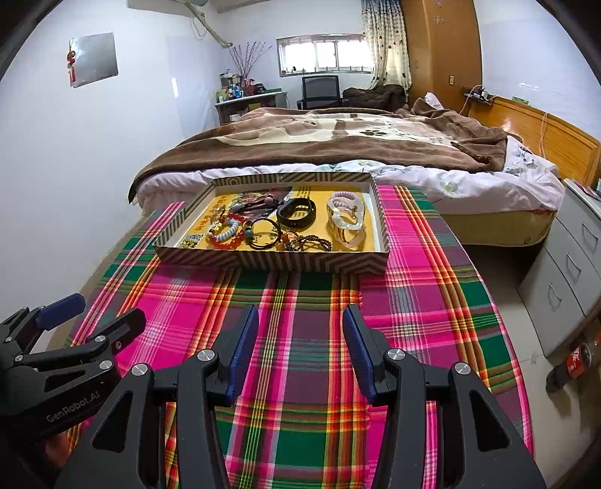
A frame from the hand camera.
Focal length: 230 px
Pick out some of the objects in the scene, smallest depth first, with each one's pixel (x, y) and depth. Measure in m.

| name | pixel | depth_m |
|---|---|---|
| striped cardboard box | [375, 262] | 0.246 |
| black bracelet | [326, 244] | 0.300 |
| black bracelet | [249, 234] | 0.326 |
| white bracelet | [234, 224] | 0.348 |
| black bracelet | [284, 213] | 0.352 |
| brown blanket | [425, 136] | 1.024 |
| black office chair | [319, 91] | 2.200 |

